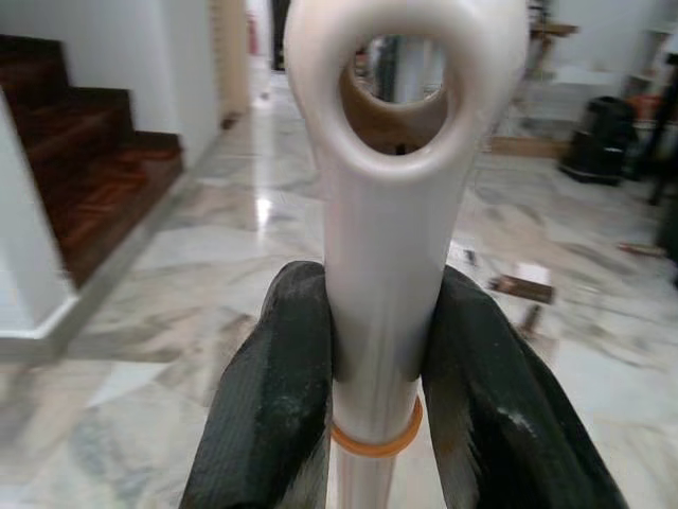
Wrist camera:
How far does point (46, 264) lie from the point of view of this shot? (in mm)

Estimated at 986 millimeters.

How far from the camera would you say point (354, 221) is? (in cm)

Close to 6.5 centimeters.

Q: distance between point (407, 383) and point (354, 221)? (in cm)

roughly 4.5 centimeters

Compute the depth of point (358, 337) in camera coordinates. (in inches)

Point (358, 337) sits about 3.1 inches away.

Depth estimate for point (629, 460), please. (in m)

That's 0.902 meters.

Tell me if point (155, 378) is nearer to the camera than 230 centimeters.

Yes.

